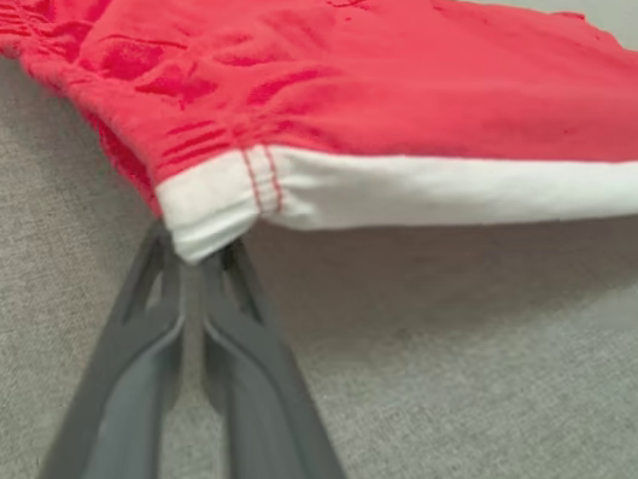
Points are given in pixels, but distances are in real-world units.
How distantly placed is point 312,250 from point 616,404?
3.87 inches

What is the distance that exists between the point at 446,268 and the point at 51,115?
139 millimetres

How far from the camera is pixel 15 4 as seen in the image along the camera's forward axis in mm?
164

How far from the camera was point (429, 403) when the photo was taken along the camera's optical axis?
0.557 ft

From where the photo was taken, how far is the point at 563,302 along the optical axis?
8.48 inches

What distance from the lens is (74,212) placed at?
0.521ft

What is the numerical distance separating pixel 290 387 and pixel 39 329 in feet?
0.291

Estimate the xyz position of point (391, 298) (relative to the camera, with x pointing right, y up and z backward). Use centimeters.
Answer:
(2.1, -1.7, -18.7)

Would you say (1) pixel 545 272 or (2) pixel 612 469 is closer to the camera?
(2) pixel 612 469

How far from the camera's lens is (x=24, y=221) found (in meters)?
0.151

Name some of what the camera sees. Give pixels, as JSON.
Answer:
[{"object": "garment", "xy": [344, 66]}]

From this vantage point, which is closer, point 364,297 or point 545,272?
point 364,297

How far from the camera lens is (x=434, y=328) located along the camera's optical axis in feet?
0.610

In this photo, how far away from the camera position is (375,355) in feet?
0.561

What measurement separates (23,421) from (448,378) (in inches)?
4.45

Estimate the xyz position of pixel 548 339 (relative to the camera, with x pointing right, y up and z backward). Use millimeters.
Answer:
(68, -30, -202)

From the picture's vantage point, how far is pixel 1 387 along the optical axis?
0.403 ft
